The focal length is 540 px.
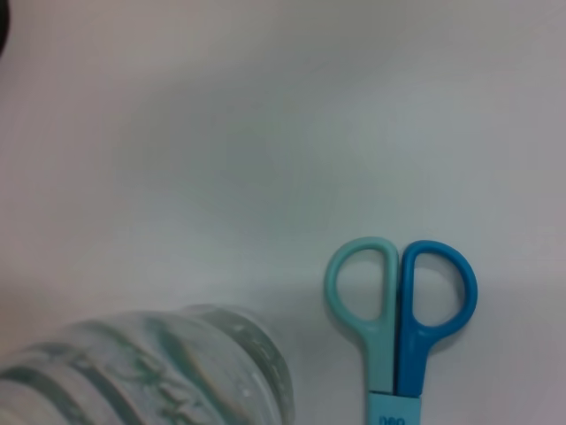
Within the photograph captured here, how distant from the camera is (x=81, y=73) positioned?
0.225 m

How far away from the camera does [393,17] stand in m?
0.217

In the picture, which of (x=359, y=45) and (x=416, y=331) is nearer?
(x=416, y=331)

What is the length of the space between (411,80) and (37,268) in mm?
165

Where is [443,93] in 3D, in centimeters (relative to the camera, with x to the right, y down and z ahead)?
(6.4, -4.7, 21.0)

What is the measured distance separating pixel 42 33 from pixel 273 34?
0.322 ft

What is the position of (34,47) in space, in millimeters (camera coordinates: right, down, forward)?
(-102, -70, 228)

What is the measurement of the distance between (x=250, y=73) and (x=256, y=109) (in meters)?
0.015

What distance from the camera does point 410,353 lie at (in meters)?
0.192

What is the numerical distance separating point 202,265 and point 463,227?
100 millimetres

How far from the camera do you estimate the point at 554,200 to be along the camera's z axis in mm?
201

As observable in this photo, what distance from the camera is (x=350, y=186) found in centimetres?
20.8

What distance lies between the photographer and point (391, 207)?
206 mm

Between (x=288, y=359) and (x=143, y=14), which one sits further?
(x=143, y=14)

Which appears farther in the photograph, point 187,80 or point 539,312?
point 187,80

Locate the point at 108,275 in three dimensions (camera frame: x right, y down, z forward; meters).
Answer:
(-0.066, 0.024, 0.211)

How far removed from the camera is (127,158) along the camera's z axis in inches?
8.57

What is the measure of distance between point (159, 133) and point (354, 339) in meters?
0.111

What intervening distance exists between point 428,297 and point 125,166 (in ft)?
0.421

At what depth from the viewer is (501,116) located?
0.207m

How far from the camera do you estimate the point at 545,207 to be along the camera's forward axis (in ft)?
0.658
